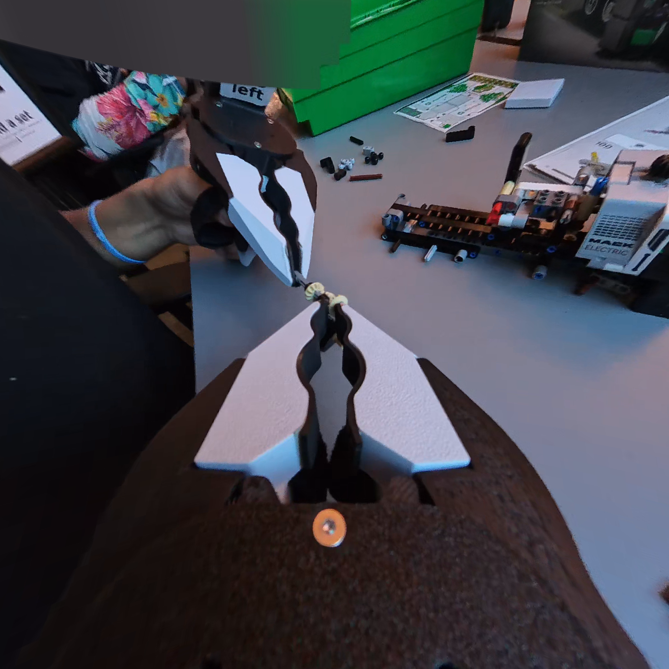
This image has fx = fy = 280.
Where along the depth axis is the spot at [321, 202], counting from the camera?
Answer: ~33.5cm
Where along the depth axis is the spot at [315, 133], counting from the camera?
Answer: ~43.8cm
Where along the depth axis is the spot at [368, 415], counting from the camera?
Answer: ~7.5cm
